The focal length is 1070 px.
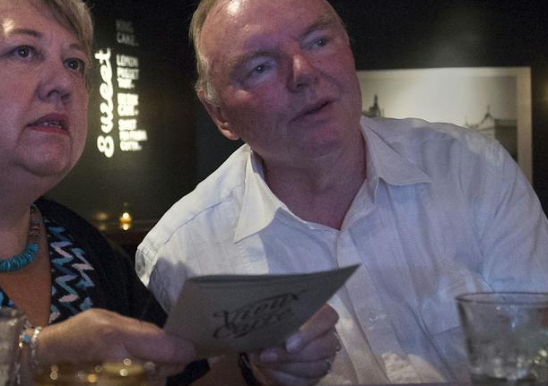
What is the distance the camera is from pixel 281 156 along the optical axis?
101 inches

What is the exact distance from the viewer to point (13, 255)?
2122 millimetres

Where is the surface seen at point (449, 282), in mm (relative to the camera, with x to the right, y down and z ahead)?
(381, 196, 2359)

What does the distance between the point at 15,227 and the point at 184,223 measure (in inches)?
19.3

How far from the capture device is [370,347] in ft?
7.46

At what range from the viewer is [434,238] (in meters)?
2.41

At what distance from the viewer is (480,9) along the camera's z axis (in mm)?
9716

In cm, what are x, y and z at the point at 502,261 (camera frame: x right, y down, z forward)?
(50, 15, 240)

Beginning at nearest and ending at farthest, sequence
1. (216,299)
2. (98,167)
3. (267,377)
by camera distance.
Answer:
(216,299)
(267,377)
(98,167)

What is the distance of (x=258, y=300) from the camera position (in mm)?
1305

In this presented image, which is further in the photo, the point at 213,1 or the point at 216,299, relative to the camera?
the point at 213,1

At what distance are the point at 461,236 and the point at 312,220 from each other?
35cm

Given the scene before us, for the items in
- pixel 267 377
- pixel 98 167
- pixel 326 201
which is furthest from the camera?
pixel 98 167

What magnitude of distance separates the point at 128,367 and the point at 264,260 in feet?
4.29

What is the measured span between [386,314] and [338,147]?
1.37 feet

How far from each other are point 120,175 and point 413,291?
6.48m

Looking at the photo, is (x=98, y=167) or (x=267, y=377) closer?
(x=267, y=377)

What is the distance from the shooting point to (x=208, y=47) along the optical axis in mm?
2686

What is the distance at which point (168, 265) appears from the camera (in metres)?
2.48

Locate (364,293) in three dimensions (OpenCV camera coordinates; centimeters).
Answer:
(19, 22, 230)

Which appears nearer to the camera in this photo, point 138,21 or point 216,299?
point 216,299

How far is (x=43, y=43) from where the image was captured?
2098 millimetres

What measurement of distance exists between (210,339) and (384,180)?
3.72ft
